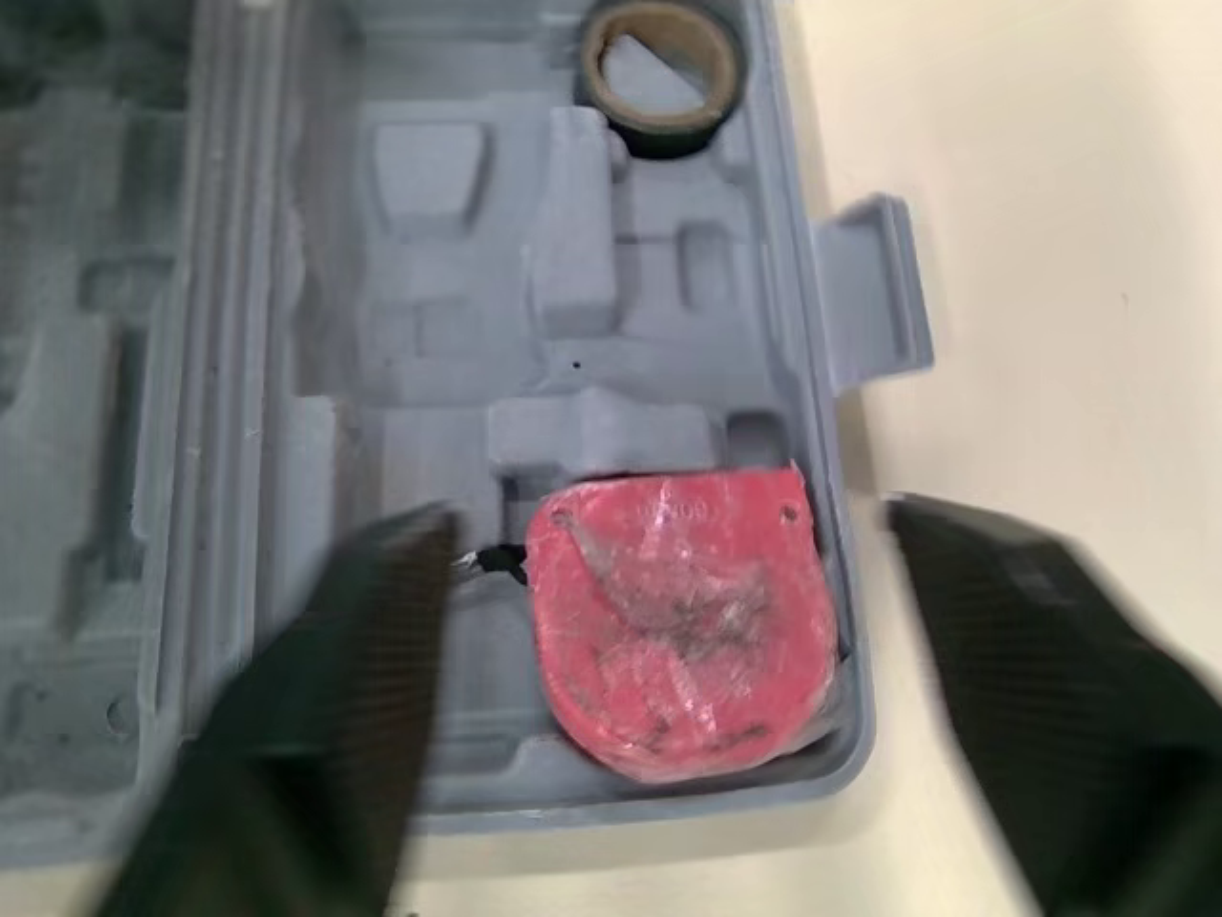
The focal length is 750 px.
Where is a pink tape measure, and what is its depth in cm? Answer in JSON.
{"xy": [678, 621], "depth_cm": 14.0}
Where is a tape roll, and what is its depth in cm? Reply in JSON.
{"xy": [659, 65], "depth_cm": 18.5}
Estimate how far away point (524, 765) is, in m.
0.141
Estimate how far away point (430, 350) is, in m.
0.167
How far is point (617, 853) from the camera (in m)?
0.147
